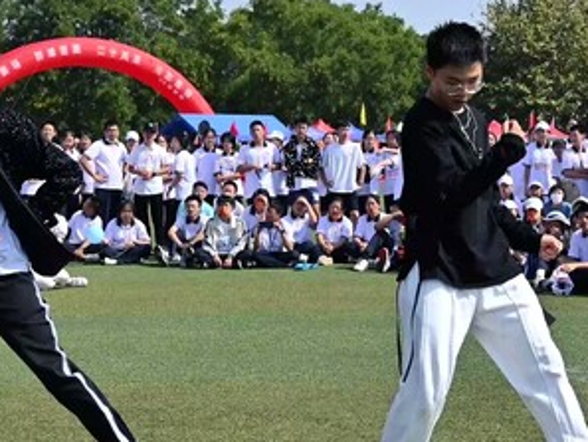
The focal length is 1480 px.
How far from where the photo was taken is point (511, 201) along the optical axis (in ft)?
64.6

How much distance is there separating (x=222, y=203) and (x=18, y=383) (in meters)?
11.4

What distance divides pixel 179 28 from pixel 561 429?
64406 millimetres

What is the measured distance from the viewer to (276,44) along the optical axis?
67.9 m

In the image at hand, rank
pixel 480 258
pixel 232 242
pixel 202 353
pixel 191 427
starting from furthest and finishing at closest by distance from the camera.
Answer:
pixel 232 242 → pixel 202 353 → pixel 191 427 → pixel 480 258

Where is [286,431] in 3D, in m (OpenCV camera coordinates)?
(-0.04, 1.13, 8.01)

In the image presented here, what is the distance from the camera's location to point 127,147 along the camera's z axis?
22804mm

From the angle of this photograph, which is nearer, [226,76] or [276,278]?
[276,278]

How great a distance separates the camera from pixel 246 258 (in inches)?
822

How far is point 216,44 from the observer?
67.9 m

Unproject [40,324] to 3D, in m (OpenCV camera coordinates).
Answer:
(-1.00, 0.41, 5.93)

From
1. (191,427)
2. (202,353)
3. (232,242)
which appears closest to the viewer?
(191,427)

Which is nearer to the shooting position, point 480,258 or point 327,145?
point 480,258

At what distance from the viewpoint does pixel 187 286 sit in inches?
684

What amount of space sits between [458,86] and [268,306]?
30.6 feet

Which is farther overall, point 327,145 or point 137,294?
point 327,145

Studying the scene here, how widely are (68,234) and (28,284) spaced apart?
622 inches

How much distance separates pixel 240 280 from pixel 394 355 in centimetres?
744

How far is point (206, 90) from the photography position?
68516 mm

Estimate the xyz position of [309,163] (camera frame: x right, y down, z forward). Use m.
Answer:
(0.24, -0.87, 22.37)

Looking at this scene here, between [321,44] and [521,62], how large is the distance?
10349 mm

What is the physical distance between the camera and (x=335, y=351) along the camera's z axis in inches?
444

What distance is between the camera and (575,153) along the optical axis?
20449 millimetres
